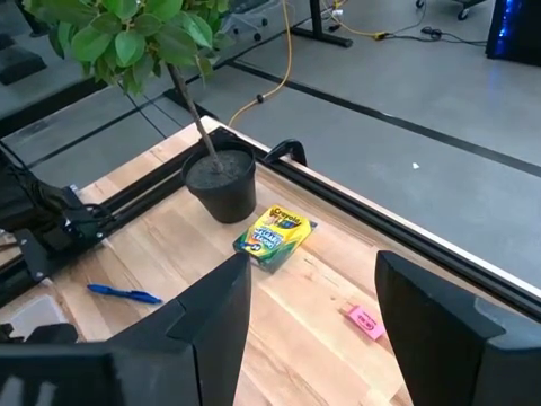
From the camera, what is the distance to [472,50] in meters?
2.646

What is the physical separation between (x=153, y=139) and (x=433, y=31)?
2.399 m

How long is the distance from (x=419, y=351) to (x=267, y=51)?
362.7 cm

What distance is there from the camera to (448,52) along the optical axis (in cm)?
271.0

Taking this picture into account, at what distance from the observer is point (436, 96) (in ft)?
7.578

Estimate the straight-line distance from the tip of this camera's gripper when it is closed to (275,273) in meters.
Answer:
0.442

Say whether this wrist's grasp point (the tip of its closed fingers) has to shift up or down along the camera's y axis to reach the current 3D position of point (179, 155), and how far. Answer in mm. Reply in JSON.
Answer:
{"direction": "up", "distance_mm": 121}

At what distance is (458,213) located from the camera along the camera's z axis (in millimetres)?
1612

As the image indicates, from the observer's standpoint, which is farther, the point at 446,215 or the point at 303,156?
the point at 446,215

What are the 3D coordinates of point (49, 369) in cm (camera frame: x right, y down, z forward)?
(-2.1, 1.6, 3.6)

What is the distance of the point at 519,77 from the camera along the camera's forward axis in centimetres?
228.7

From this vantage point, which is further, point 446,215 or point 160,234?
point 446,215

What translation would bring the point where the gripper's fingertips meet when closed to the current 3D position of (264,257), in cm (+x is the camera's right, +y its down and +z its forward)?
(-2.3, 6.1, 42.4)

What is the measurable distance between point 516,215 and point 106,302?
1.636 m

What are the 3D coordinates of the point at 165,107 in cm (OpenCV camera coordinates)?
(-83.4, -75.7, 293.6)

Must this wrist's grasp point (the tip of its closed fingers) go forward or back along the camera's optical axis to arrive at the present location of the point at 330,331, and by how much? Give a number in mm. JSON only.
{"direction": "forward", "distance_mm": 351}

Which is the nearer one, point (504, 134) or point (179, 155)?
point (179, 155)

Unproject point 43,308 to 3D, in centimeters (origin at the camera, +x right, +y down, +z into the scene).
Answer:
(-34.0, 15.8, 55.7)

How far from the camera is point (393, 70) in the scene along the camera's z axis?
2662mm

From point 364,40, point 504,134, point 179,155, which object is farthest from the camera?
point 364,40

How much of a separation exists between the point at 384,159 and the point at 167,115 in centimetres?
170.7

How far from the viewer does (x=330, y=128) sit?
7.526 ft

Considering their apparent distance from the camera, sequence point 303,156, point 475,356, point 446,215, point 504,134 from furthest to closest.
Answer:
point 504,134, point 446,215, point 303,156, point 475,356

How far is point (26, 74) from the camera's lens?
969 mm

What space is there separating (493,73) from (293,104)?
1345 millimetres

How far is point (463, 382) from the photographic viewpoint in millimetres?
63

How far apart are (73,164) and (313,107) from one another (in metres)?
1.695
